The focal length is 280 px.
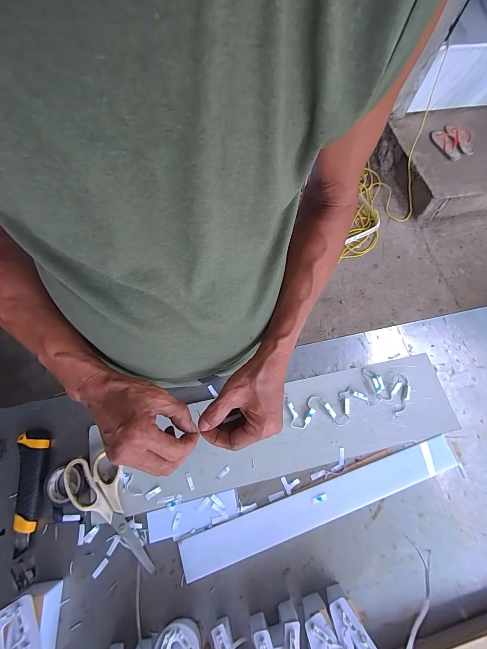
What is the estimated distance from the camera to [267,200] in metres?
0.22

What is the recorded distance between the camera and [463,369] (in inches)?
20.26

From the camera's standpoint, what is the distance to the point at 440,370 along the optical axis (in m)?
0.51

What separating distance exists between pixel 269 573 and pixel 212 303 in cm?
40.2

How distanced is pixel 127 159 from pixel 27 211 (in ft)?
0.28

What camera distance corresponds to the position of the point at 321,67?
6.17 inches

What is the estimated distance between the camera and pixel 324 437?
1.506ft

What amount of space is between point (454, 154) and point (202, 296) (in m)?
2.00

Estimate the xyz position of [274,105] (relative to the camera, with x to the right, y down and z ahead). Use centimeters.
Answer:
(1.9, -12.9, 16.4)

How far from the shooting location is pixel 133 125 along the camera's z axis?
0.494 ft

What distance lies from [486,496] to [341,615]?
0.30m

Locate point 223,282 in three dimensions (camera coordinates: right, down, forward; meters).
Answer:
(-0.020, -0.042, 0.274)

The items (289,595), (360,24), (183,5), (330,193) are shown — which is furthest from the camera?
(289,595)

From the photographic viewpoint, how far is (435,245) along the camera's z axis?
1.55 m

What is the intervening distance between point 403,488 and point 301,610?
226 millimetres

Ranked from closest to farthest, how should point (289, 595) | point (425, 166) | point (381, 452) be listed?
1. point (289, 595)
2. point (381, 452)
3. point (425, 166)

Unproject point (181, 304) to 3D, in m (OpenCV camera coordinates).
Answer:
(-0.058, -0.018, 0.259)

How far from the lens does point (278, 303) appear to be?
0.35 metres

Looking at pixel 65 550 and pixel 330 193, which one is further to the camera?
pixel 65 550

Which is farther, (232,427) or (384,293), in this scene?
(384,293)

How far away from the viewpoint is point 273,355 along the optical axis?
1.043 ft

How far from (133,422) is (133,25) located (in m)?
0.28

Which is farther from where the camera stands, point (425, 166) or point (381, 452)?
point (425, 166)
